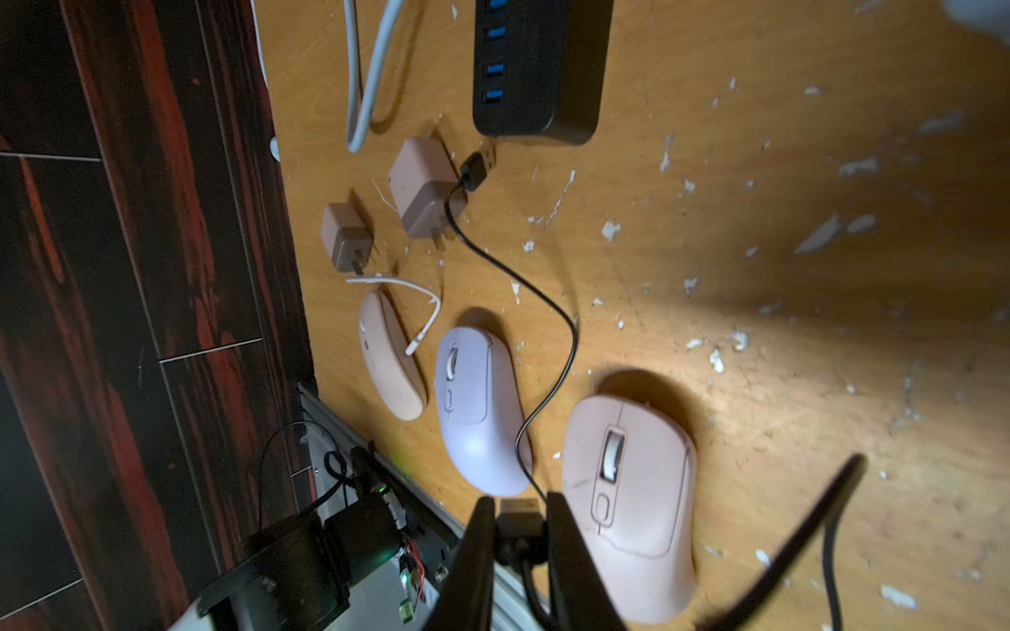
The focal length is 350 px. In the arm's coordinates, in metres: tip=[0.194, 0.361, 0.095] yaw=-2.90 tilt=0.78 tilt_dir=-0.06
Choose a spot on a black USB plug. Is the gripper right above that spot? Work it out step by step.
Black USB plug: at (516, 524)
Spot straight below the gripper: (645, 412)
Error right in the picture ≈ 0.002 m
Error up in the picture ≈ 0.005 m (measured in the arm's xy plane; from this camera angle, the point appears below the landing spot)
Picture right, in the arm's axes = (cos(yaw), sin(yaw)) = (cos(-2.90), sin(-2.90)) = (-0.971, -0.239)
Picture up, in the arm's axes = (-sin(yaw), cos(yaw)) = (0.239, -0.971)
Move = error right × picture right + error up × picture up = 0.002 × (-0.971, -0.239) + 0.005 × (0.239, -0.971) = (-0.001, -0.005) m
Target = tip + move = (0.194, 0.361) + (-0.001, -0.005) = (0.193, 0.356) m
Distance to move = √((-0.001)² + (-0.005)²) = 0.005 m
Lined up (within 0.02 m)? 0.005 < 0.02, so yes
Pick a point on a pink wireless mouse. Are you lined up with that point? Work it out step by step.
Pink wireless mouse: at (629, 508)
Spot straight below the gripper: (645, 412)
Error right in the picture ≈ 0.003 m
Error up in the picture ≈ -0.034 m
Picture right, in the arm's axes = (cos(yaw), sin(yaw)) = (cos(-2.90), sin(-2.90)) = (-0.971, -0.239)
Picture up, in the arm's axes = (-sin(yaw), cos(yaw)) = (0.239, -0.971)
Move = error right × picture right + error up × picture up = 0.003 × (-0.971, -0.239) + (-0.034) × (0.239, -0.971) = (-0.011, 0.032) m
Target = tip + move = (0.194, 0.361) + (-0.011, 0.032) = (0.183, 0.393) m
Distance to move = √((-0.011)² + 0.032²) = 0.034 m
Lined up (within 0.02 m)? 0.034 ≥ 0.02, so no
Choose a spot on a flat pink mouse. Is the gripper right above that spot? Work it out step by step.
Flat pink mouse: at (390, 361)
Spot straight below the gripper: (645, 412)
Error right in the picture ≈ -0.208 m
Error up in the picture ≈ -0.035 m (measured in the arm's xy plane; from this camera angle, the point appears above the landing spot)
Picture right, in the arm's axes = (cos(yaw), sin(yaw)) = (cos(-2.90), sin(-2.90)) = (-0.971, -0.239)
Picture up, in the arm's axes = (-sin(yaw), cos(yaw)) = (0.239, -0.971)
Move = error right × picture right + error up × picture up = -0.208 × (-0.971, -0.239) + (-0.035) × (0.239, -0.971) = (0.194, 0.084) m
Target = tip + move = (0.194, 0.361) + (0.194, 0.084) = (0.388, 0.445) m
Distance to move = √(0.194² + 0.084²) = 0.211 m
Lined up (within 0.02 m)? 0.211 ≥ 0.02, so no
